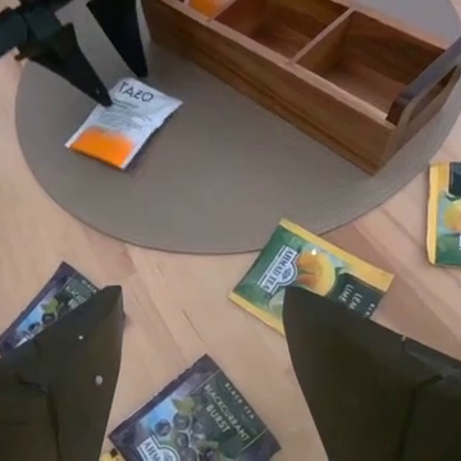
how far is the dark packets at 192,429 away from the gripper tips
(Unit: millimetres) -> 157
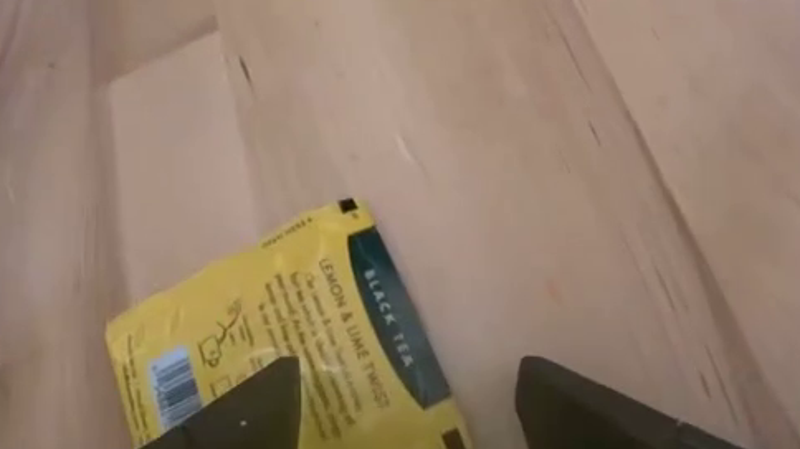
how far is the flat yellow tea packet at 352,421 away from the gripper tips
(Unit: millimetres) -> 16
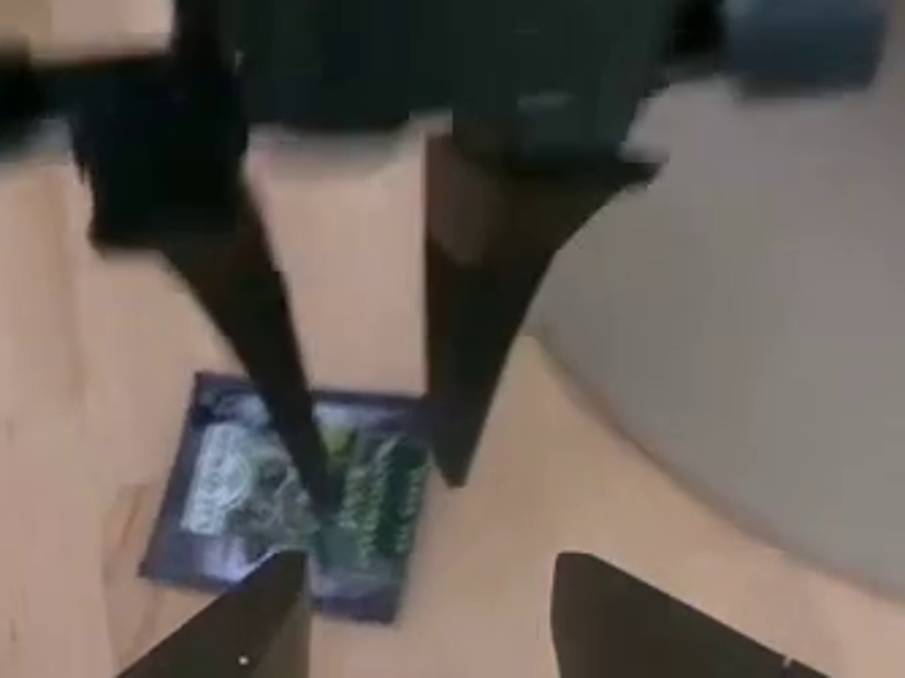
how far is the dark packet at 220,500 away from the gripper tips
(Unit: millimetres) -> 156
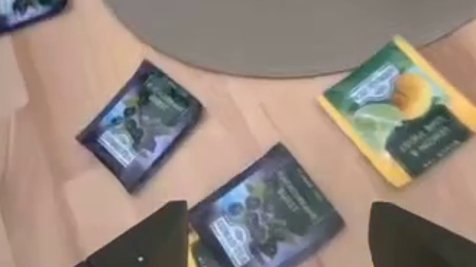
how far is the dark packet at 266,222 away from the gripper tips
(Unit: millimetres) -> 169
